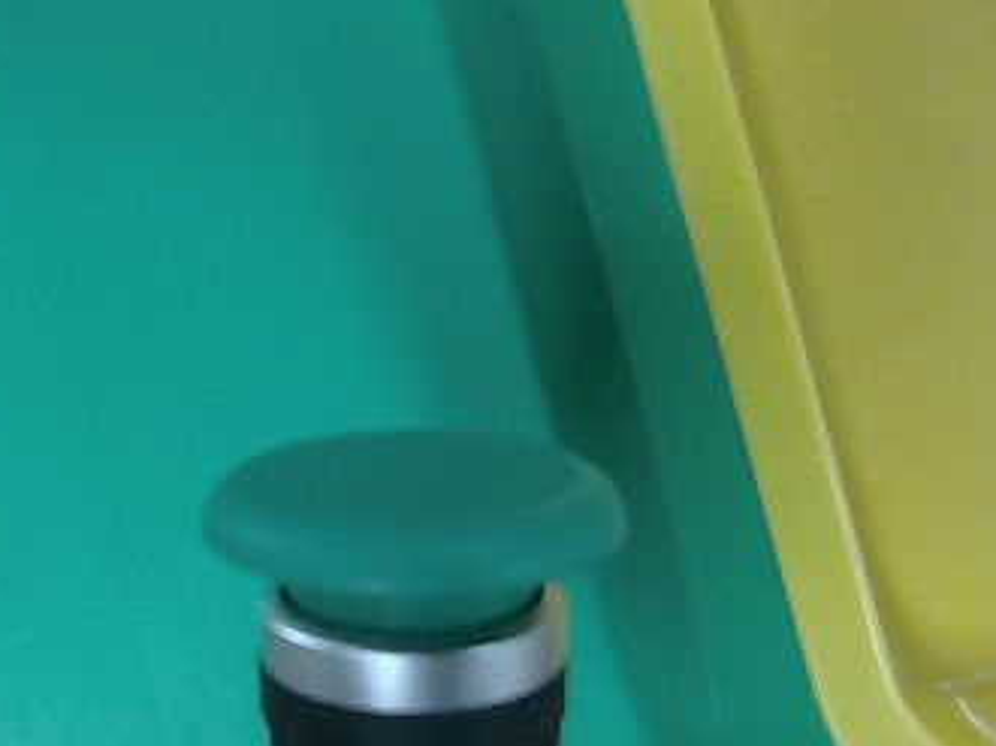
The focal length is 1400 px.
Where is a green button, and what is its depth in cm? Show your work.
Position in the image: (415, 533)
Edges: (206, 537), (620, 537)
Apparent span = 620 - 206 = 414 px
Real span ~ 4.0 cm
Depth = focal length * real span / apparent span = 1400 * 4.0 / 414 = 13.5 cm
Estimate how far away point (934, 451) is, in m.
0.277
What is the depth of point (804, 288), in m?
0.276
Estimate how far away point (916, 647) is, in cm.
27.5
